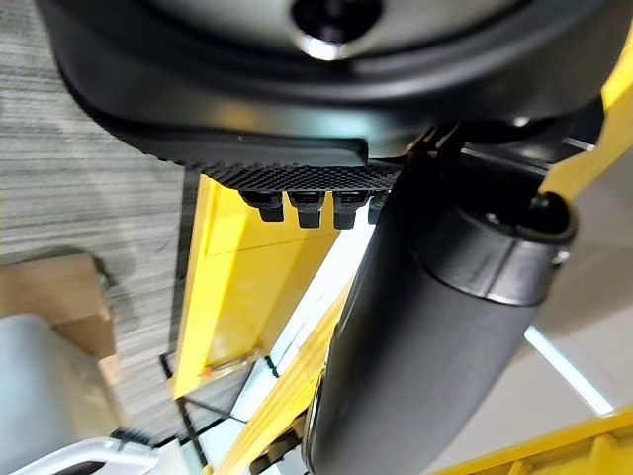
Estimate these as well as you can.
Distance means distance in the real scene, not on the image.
### For the log: distance between the spot at (201, 225) and the spot at (265, 435)?
About 487 mm.

### I'm wondering how far the spot at (150, 291) is from the spot at (354, 193).
About 1006 mm.

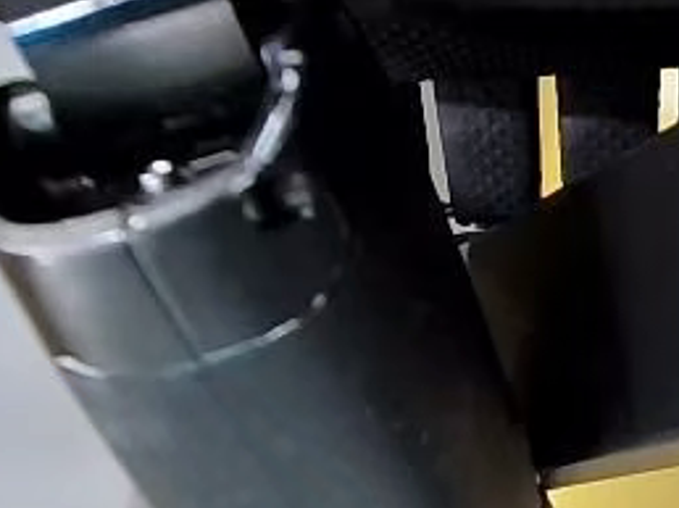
### For the log: distance between the spot at (453, 351) and the spot at (288, 448)?
About 16 mm.

### I'm wondering how far the spot at (361, 27) is from the spot at (246, 438).
About 33 mm.

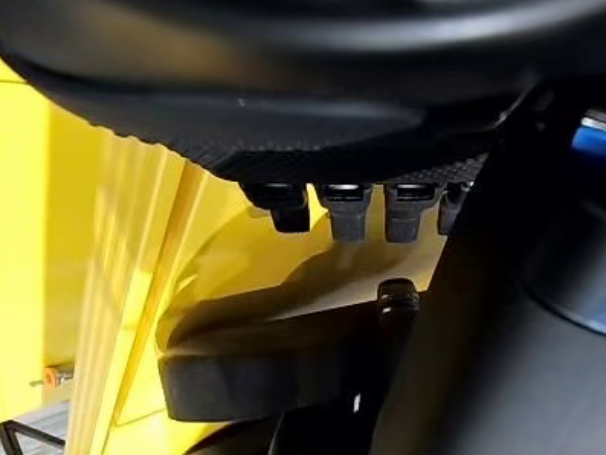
### For the log: distance between the spot at (562, 416) and the spot at (277, 136)?
About 50 mm.

### I'm wondering how far the spot at (206, 145) is from the spot at (498, 118).
About 42 mm.

